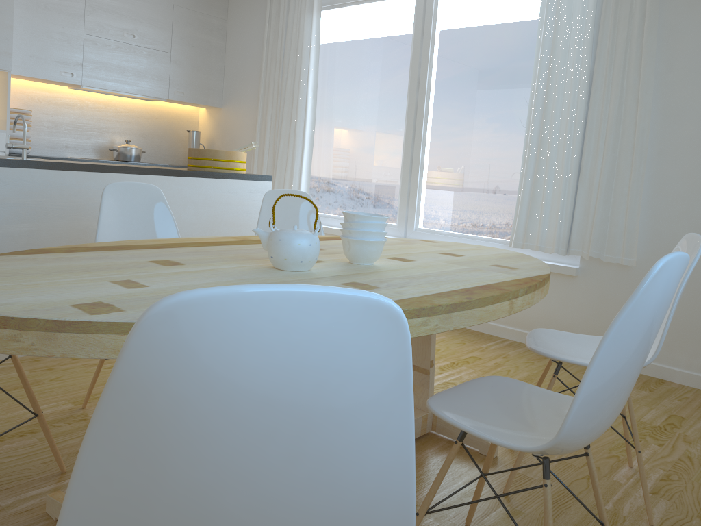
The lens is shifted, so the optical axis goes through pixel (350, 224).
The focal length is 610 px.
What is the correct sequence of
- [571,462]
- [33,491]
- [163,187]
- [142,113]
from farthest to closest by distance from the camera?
[142,113], [163,187], [571,462], [33,491]

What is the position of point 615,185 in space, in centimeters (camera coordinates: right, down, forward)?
(152, -23, 347)

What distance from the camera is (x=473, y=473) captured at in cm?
211

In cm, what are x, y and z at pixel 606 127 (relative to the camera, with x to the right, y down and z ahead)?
(148, -56, 350)

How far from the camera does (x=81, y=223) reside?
308cm

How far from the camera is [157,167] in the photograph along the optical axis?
369cm

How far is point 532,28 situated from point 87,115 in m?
3.85

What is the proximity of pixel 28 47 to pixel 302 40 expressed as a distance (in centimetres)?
213

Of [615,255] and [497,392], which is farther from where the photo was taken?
[615,255]

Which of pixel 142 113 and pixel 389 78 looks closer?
pixel 389 78

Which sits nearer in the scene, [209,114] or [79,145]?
[79,145]

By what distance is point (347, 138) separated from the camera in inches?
199

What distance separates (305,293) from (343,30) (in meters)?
4.80

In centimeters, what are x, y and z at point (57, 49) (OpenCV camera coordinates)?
(-232, -139, 480)

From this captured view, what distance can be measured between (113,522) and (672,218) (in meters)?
3.41

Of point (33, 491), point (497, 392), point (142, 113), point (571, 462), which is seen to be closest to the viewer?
point (497, 392)

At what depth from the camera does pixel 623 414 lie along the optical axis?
2209mm

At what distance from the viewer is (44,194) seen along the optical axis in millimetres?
2928

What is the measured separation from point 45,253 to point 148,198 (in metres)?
0.95

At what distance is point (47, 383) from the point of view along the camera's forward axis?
2630 mm

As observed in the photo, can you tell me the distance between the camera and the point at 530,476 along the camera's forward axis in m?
2.13

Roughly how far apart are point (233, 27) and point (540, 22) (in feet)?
10.5

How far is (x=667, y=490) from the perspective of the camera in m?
2.10
